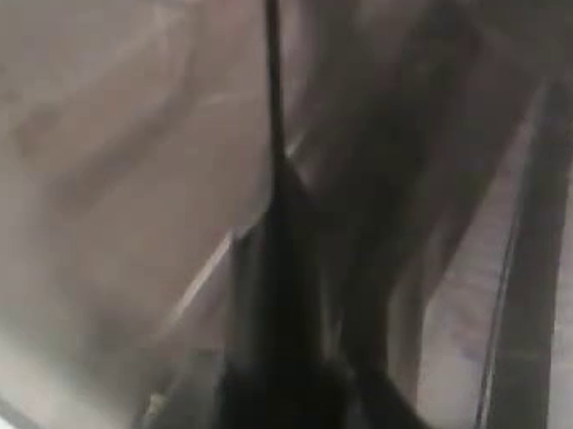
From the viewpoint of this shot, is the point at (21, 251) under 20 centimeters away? yep
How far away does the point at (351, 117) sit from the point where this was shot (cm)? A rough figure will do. 12 centimeters
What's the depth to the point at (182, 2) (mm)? 121 millimeters
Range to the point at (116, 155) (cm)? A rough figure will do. 13 centimeters
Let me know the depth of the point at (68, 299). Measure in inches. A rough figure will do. 6 inches
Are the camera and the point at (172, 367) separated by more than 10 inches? nope
